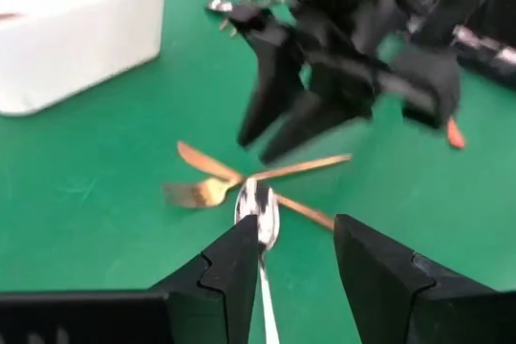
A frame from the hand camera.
Straight-line range from the fingertips to the spoon seen at (x=256, y=202): 140 mm.
